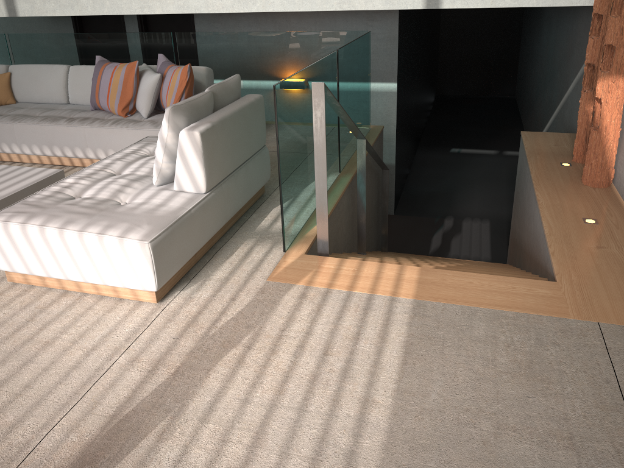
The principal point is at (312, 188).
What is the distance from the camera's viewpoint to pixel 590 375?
83.5 inches

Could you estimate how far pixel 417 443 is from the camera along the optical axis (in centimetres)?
184

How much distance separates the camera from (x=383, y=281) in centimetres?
281

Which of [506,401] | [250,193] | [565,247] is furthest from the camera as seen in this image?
[250,193]

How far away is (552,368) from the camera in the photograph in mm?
2166

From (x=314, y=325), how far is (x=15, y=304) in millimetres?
1538

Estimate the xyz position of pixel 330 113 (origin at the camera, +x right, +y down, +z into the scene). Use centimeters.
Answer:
(14, -55, 393)

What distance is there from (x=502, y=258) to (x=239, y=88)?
378 cm

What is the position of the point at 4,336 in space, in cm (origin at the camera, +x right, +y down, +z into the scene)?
(-142, 68, 249)

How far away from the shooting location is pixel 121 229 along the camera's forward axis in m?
2.61

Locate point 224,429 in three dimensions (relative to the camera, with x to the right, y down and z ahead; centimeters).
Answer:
(-31, 86, 193)

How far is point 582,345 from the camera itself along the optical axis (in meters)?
2.29

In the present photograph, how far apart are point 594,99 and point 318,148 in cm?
250

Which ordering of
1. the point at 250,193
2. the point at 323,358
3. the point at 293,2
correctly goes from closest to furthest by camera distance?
the point at 323,358 → the point at 250,193 → the point at 293,2

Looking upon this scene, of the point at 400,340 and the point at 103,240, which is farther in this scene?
the point at 103,240

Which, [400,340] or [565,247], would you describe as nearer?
[400,340]

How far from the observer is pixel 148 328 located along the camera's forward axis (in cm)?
251

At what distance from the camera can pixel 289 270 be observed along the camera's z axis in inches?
117

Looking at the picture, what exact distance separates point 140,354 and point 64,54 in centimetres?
509

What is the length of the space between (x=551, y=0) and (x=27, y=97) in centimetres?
496

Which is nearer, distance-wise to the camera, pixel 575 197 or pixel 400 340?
pixel 400 340

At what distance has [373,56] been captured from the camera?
21.2 ft

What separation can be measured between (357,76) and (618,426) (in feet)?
11.3
